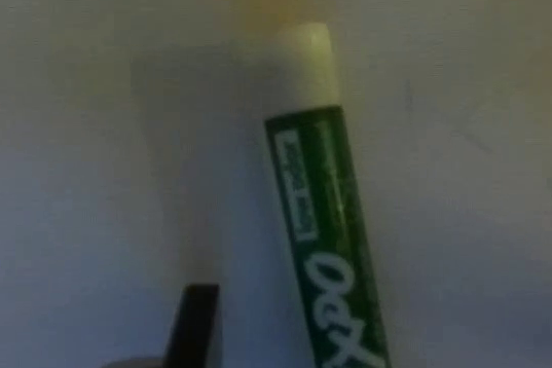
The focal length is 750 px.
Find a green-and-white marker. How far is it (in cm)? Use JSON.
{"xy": [307, 147], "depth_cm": 14.7}
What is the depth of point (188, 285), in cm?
15.2
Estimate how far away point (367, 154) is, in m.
0.163
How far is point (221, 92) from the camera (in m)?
0.163
